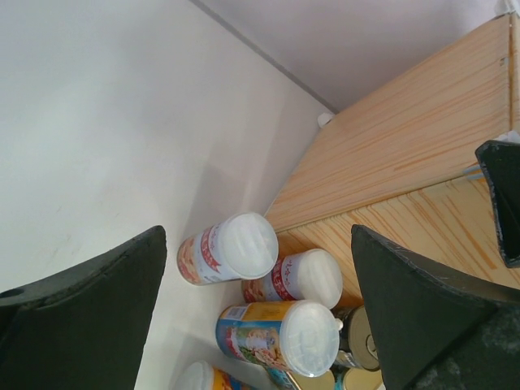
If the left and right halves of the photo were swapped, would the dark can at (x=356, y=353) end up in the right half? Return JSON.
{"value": "no"}

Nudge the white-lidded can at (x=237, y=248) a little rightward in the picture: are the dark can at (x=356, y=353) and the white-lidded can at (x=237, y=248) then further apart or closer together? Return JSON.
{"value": "closer together"}

